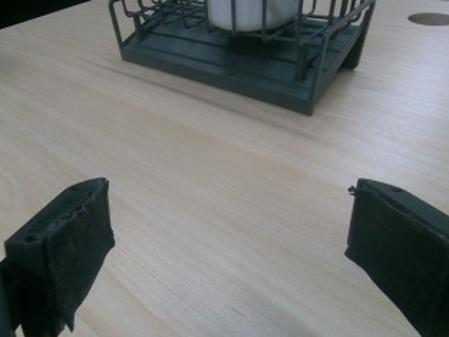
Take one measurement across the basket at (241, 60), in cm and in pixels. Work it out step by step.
Real span ≈ 24.0 cm
Edges: (122, 58), (359, 58)
Span in pixels = 359 − 122 = 237 px
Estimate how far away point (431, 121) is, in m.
0.218
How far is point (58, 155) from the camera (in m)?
0.228
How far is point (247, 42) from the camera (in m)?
0.284
